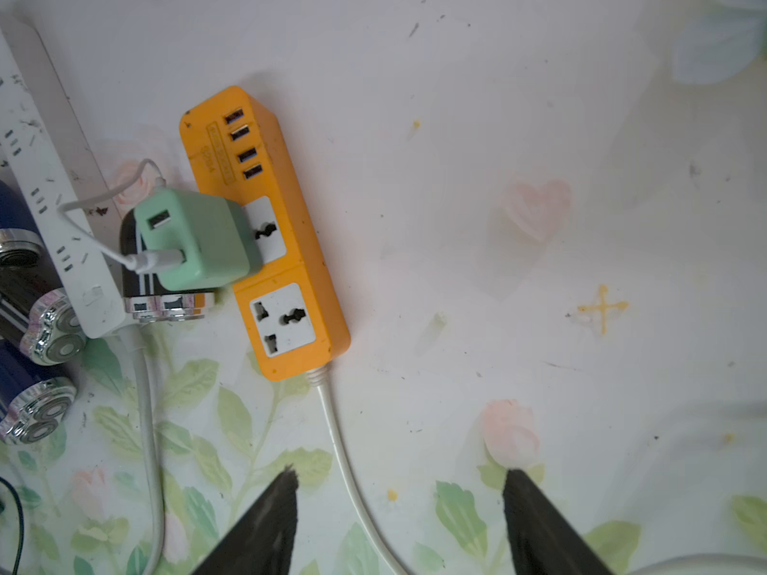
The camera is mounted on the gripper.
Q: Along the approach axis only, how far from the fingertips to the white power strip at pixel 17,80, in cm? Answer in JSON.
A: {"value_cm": 19.4}
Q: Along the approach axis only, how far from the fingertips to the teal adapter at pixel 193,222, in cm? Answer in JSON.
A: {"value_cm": 8.4}
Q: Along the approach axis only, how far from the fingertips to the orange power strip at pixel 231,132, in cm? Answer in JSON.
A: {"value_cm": 14.8}
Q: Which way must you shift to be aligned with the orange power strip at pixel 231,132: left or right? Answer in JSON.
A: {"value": "left"}
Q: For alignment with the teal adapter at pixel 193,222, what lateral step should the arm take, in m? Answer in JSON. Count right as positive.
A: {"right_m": -0.097}
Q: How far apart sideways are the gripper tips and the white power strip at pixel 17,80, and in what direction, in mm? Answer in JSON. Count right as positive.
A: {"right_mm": -263}
